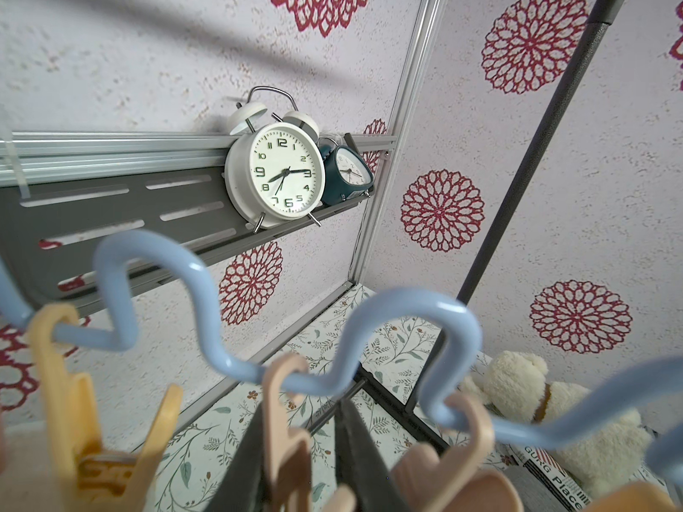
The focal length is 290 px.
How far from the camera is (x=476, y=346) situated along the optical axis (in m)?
0.075

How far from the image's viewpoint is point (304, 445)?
78 mm

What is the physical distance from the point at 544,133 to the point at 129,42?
424 millimetres

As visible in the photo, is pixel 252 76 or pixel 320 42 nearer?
pixel 252 76

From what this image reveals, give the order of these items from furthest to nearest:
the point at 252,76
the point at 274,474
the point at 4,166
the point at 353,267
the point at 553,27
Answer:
the point at 353,267 → the point at 553,27 → the point at 252,76 → the point at 4,166 → the point at 274,474

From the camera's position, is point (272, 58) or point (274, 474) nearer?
point (274, 474)

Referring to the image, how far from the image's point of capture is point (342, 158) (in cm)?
46.6

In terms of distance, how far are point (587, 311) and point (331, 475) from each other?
2.843 ft

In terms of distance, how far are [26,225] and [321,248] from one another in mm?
587

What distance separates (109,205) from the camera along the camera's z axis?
0.228 metres

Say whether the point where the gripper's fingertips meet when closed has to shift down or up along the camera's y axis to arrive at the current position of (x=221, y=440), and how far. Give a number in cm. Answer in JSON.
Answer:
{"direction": "down", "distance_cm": 22.7}

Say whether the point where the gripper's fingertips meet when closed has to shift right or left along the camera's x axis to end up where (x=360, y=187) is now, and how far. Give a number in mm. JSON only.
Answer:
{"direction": "right", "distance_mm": 37}

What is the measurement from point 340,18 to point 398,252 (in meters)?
0.609

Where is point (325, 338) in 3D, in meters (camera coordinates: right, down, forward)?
(-0.043, 0.193, 0.719)

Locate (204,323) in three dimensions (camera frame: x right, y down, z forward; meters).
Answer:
(-0.040, 0.018, 0.079)

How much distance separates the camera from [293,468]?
0.231ft

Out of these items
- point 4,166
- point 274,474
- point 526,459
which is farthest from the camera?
point 526,459

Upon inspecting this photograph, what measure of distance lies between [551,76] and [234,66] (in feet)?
2.130

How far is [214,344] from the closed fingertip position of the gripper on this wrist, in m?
0.040

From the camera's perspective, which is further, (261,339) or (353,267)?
(353,267)

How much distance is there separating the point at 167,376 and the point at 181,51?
0.418 meters

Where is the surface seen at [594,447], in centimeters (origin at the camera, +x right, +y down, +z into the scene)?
(42.9, 30.7, 53.7)

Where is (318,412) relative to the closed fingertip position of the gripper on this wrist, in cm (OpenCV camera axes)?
(-3.5, 21.9, 42.9)

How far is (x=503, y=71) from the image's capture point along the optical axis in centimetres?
66.9

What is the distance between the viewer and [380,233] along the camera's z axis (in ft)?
3.086

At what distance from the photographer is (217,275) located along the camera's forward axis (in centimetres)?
45.6

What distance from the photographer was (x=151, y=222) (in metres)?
0.249
